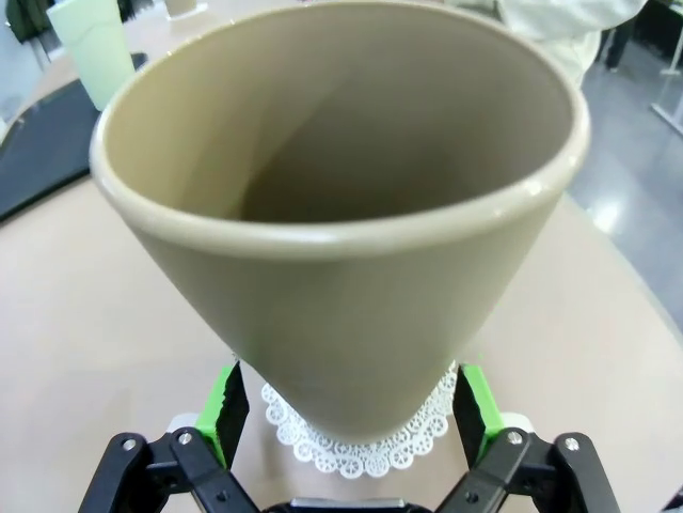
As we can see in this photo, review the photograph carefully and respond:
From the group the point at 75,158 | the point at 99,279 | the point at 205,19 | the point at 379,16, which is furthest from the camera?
the point at 205,19

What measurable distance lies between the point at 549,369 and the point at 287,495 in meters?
0.148

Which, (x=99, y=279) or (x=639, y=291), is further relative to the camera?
(x=99, y=279)

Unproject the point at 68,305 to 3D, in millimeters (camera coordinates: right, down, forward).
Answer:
(-196, 27, 225)

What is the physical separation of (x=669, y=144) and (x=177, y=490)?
287.1 cm

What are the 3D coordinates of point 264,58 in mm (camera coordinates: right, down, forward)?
(-22, -56, 92)

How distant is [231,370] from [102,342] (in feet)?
0.449

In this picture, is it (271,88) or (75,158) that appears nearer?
(271,88)

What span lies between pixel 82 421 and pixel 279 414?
0.121 metres

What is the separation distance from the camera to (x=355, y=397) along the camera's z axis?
3.72 inches

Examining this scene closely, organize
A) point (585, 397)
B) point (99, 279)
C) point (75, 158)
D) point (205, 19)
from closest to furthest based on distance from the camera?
point (585, 397), point (99, 279), point (75, 158), point (205, 19)

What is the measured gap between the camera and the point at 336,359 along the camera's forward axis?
0.072m

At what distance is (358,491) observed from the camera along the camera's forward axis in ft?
0.510

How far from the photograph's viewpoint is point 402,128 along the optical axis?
0.339ft

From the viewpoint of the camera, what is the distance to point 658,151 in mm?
1732

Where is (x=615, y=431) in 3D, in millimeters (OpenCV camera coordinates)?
(144, 87, 156)

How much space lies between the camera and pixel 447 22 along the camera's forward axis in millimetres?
78

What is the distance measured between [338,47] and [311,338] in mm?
77

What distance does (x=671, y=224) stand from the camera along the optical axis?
4.527 feet

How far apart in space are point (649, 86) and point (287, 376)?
3.771m

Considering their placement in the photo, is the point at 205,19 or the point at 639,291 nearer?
the point at 639,291

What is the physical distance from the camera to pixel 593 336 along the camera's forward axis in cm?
19.1

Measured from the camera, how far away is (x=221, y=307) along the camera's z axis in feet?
0.206
